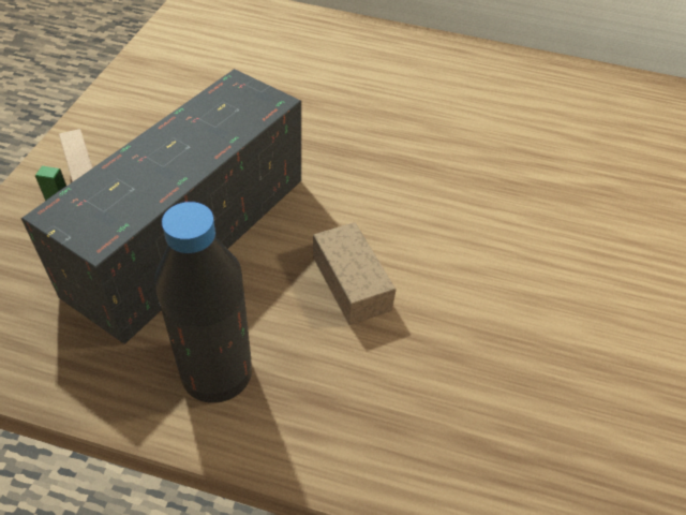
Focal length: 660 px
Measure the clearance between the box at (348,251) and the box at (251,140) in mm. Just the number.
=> 69
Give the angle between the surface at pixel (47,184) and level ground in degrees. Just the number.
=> 90
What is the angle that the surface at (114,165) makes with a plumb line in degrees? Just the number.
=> 90
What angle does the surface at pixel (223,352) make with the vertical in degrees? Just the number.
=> 0
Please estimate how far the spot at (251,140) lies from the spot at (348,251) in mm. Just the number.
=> 127
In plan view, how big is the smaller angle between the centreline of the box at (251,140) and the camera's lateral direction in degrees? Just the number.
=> 56
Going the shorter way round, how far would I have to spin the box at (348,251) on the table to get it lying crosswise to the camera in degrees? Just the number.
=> 66
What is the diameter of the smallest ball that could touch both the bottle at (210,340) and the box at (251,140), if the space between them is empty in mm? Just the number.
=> 48
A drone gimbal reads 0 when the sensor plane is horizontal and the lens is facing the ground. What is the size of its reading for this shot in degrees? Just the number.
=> 40
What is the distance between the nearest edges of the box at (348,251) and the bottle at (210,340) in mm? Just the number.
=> 88
